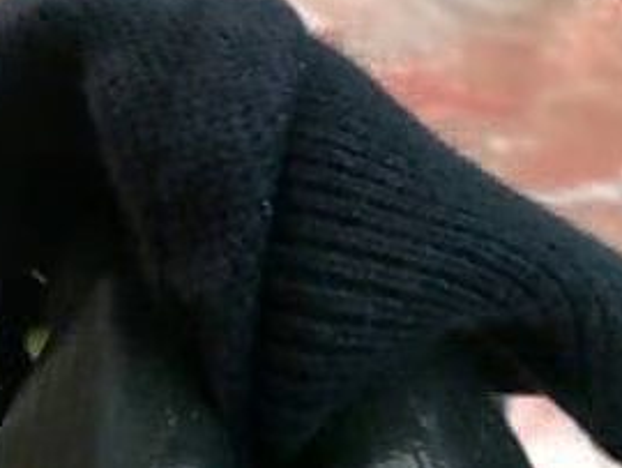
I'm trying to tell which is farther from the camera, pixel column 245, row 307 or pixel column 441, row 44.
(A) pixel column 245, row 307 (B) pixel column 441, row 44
B

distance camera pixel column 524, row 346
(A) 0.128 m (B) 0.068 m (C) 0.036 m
B

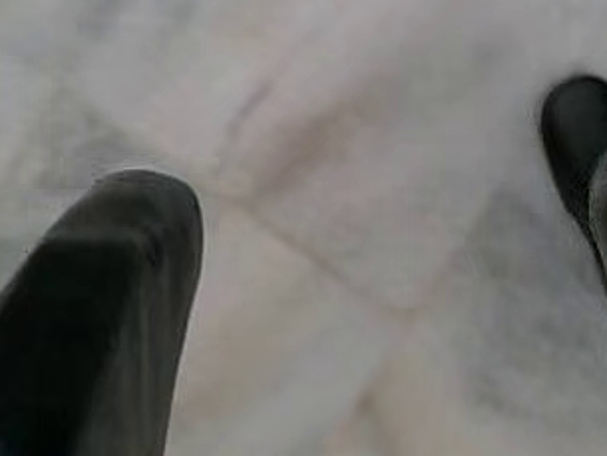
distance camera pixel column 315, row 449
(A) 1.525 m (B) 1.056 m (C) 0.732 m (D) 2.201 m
C

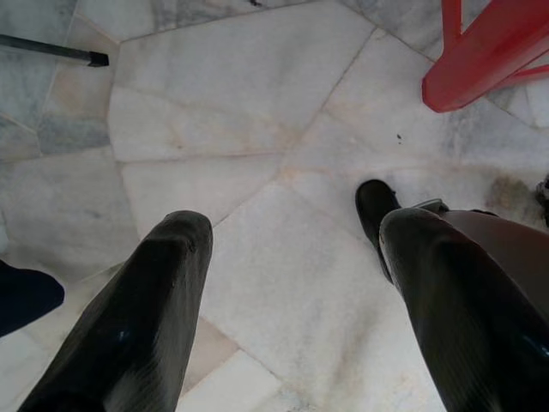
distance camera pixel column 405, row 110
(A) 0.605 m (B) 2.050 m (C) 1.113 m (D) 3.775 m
A

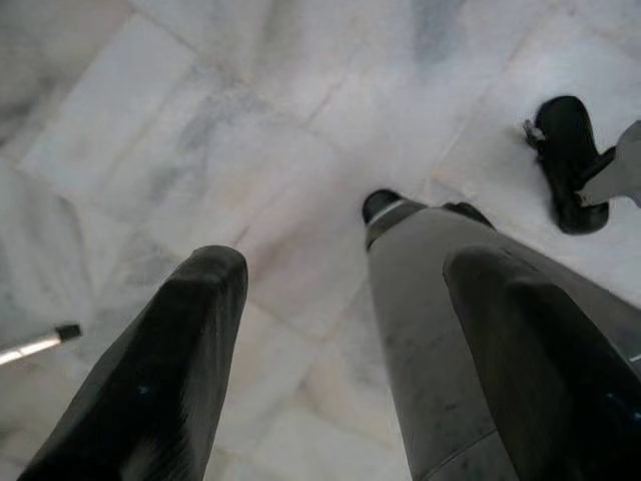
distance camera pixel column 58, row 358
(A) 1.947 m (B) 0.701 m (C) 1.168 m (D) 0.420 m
B

